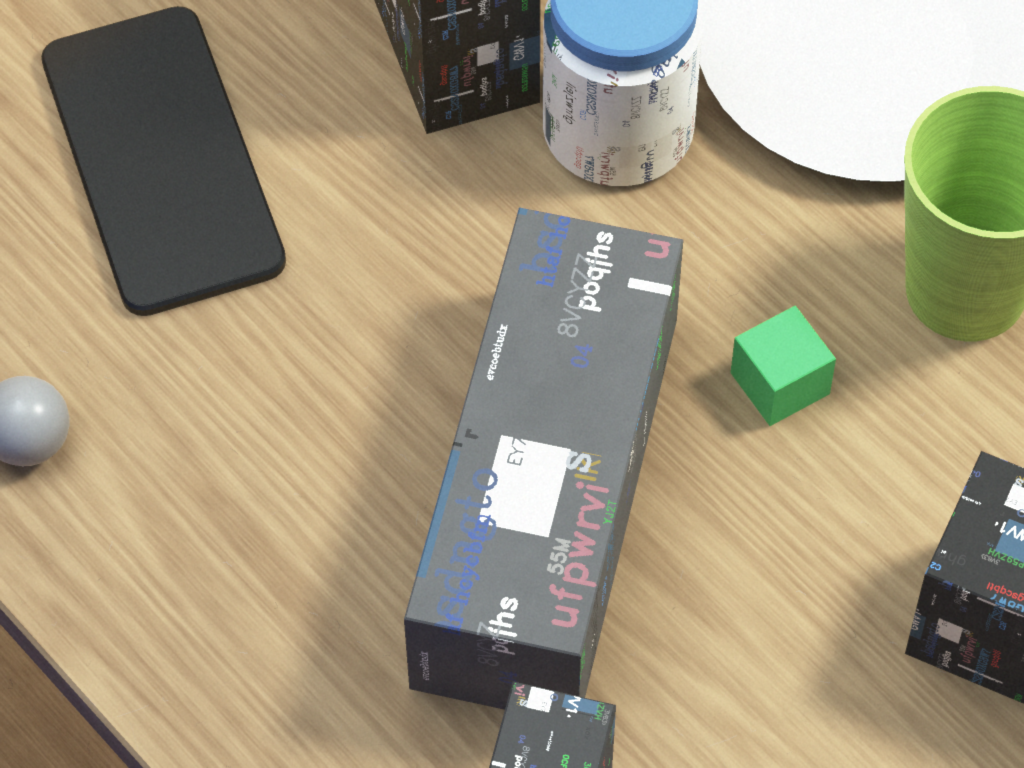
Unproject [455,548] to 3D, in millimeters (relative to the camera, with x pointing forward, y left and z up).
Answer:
(1266, 23, -68)

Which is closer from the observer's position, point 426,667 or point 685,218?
point 426,667

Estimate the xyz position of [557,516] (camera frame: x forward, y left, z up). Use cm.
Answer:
(127.3, -1.9, -5.5)

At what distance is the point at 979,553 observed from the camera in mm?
1255

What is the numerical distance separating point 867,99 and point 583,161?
14.4cm

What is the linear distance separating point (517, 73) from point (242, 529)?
256 millimetres

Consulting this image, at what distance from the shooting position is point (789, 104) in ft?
4.771

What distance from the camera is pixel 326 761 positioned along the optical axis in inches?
50.96

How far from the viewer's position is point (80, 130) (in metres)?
1.446

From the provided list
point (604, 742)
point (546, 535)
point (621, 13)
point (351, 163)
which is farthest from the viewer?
point (351, 163)

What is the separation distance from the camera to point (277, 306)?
140.7 cm

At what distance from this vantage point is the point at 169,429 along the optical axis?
137.5 centimetres

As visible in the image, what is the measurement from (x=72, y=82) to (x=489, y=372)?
28.6cm

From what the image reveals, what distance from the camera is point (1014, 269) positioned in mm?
1330

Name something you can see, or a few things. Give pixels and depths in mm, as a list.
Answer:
- cup [974, 191]: 1391 mm
- phone [162, 161]: 1437 mm

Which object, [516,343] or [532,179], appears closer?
[516,343]

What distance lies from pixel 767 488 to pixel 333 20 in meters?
0.325

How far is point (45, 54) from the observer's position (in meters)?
1.468
